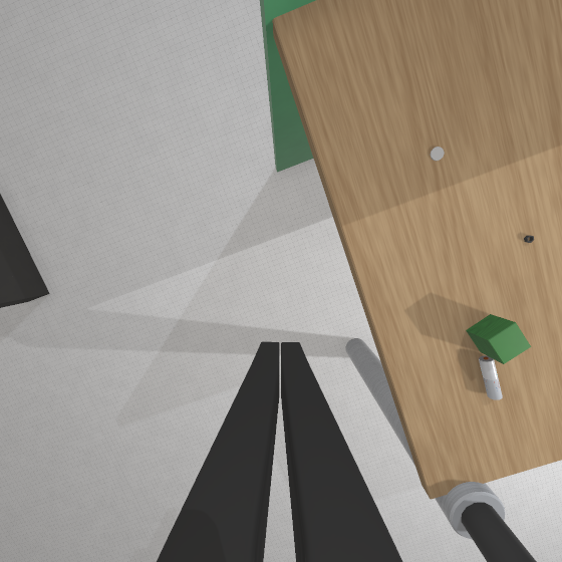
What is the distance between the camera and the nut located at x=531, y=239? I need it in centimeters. Roughly 36.4 cm.
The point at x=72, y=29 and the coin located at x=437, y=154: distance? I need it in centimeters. Roughly 138.6 cm.
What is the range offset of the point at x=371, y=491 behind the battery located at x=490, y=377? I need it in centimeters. Roughly 80.7 cm.
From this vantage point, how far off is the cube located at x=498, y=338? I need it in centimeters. Roughly 34.2 cm.
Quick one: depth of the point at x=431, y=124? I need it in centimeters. Roughly 34.8 cm.
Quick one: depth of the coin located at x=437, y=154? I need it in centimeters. Roughly 35.1 cm.
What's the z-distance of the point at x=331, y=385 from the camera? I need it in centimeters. Roughly 111.6 cm.
